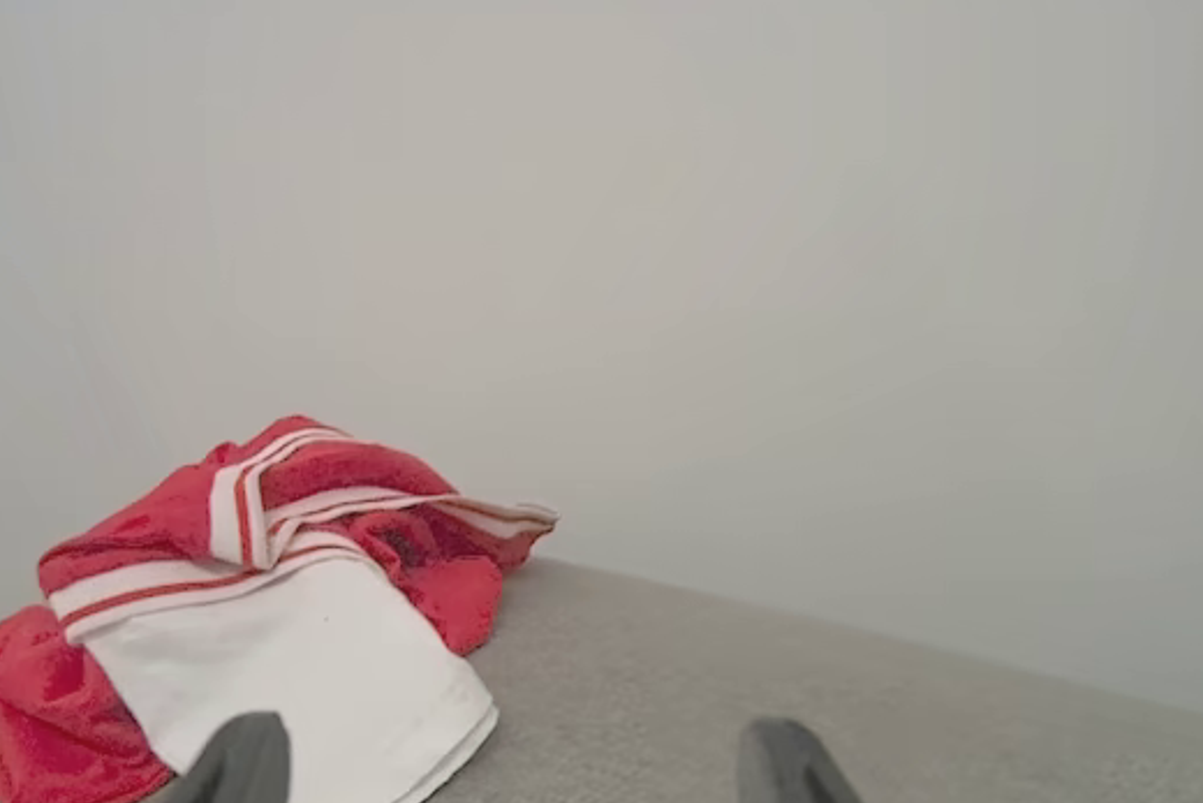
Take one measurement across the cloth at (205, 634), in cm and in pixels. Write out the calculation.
Actual size ≈ 14.9 cm
Endpoints: (39, 584), (493, 722)
Size in pixels = √((493 - 39)² + (722 - 584)²) = 475 px
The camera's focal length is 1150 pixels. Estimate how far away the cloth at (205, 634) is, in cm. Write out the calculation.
Distance = focal length × actual size / size in pixels = 1150 × 14.9 / 475 = 36.1 cm
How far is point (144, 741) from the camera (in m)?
0.362
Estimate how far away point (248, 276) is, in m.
0.747
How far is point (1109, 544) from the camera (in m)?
0.500
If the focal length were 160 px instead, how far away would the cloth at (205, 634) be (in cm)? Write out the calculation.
Distance = focal length × actual size / size in pixels = 160 × 14.9 / 475 = 5.0 cm
